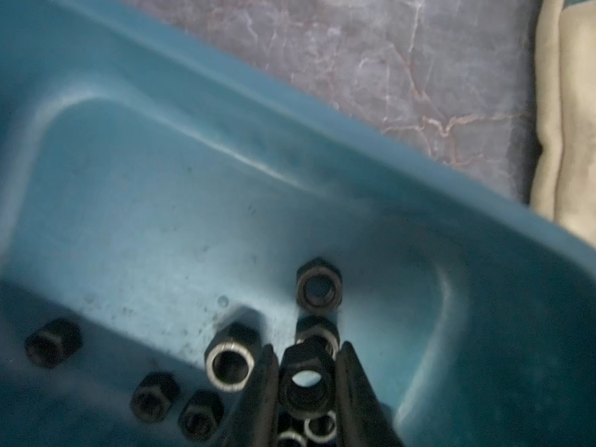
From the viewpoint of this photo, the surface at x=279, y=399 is 8.5 centimetres away.
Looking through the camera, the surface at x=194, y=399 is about 12.6 centimetres away.
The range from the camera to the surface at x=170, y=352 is 12.6 centimetres.
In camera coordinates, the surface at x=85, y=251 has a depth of 11.9 centimetres.
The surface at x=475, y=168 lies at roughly 11.6 centimetres from the camera.
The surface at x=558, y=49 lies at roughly 10.2 centimetres from the camera.
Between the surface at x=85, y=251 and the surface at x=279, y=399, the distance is 10.8 centimetres.
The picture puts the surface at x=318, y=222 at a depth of 11.7 centimetres.
